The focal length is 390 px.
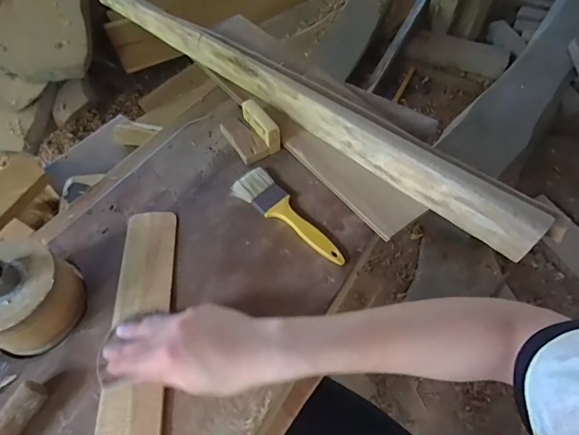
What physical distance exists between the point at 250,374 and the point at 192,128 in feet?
1.280

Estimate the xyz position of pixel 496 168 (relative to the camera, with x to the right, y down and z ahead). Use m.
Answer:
(0.785, -0.187, 1.488)

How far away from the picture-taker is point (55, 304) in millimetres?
405

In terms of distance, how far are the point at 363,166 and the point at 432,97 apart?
4.420 ft

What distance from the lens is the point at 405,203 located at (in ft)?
1.663

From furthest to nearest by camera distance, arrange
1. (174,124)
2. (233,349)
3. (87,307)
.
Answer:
(174,124), (87,307), (233,349)

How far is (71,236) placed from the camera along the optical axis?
505mm

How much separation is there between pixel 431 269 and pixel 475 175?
0.776 metres

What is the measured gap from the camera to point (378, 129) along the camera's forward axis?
1.715ft

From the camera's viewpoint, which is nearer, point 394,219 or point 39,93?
point 394,219

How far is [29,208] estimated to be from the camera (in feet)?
1.938

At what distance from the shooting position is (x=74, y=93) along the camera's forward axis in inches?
58.39

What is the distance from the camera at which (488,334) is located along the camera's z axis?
1.216 feet

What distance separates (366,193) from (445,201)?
0.318ft

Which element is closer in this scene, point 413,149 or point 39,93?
point 413,149

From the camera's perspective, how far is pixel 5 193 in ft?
1.853

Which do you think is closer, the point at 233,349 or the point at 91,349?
the point at 233,349

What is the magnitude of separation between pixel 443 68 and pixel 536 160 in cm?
63.0

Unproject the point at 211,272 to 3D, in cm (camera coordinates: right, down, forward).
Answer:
(-9.4, 6.6, 47.9)

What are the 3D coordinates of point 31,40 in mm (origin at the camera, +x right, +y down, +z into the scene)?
(-959, -657, 1434)

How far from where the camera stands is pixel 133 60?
1684 mm

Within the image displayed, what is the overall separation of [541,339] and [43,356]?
48.8cm

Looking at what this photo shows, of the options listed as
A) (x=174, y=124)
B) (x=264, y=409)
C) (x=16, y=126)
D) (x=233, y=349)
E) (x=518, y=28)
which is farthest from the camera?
(x=518, y=28)
